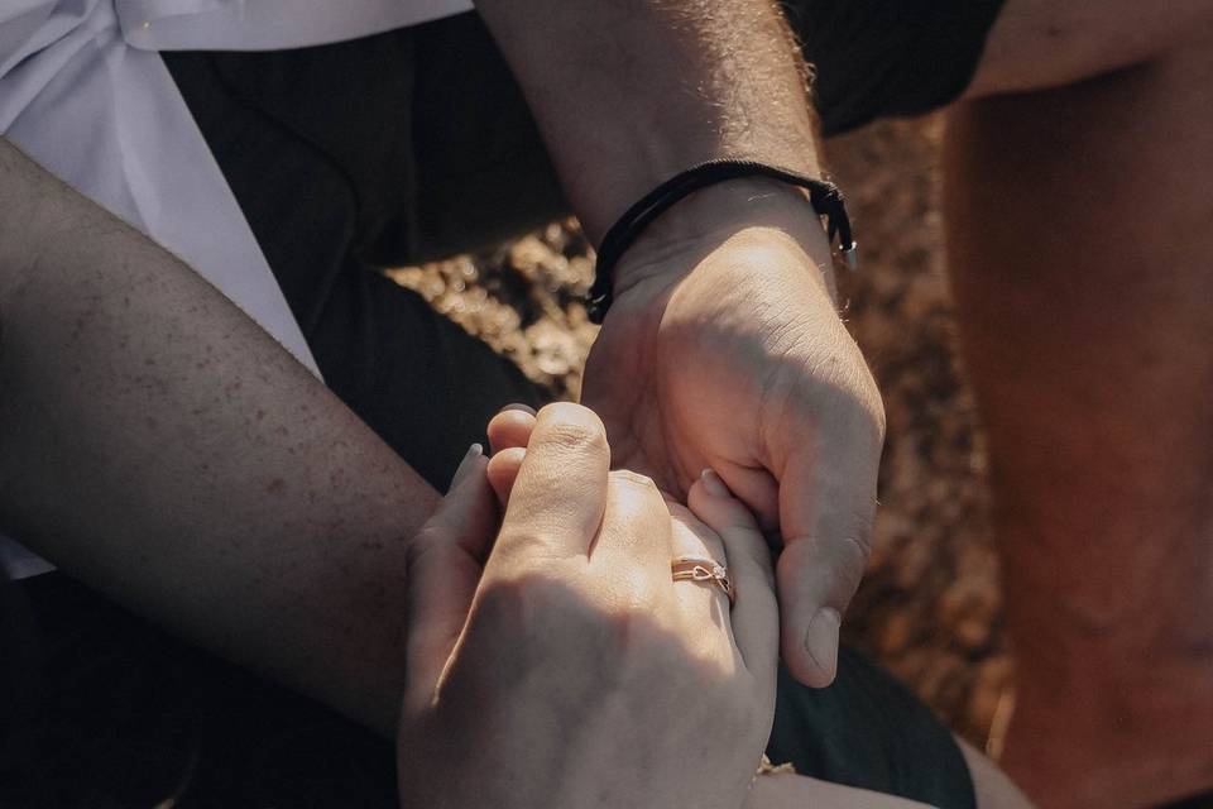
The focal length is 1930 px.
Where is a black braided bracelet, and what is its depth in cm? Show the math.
Position in the image: (693, 183)
Opposite edges: (602, 244), (837, 186)
Apparent span = √((837 − 602)² + (244 − 186)²) = 242 px
Actual span ≈ 6.6 cm
Distance from the camera = focal length × actual span ÷ apparent span = 1930 × 6.6 ÷ 242 = 52.6 cm
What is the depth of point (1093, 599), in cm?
73.0
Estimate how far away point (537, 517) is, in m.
0.416
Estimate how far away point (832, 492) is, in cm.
44.8
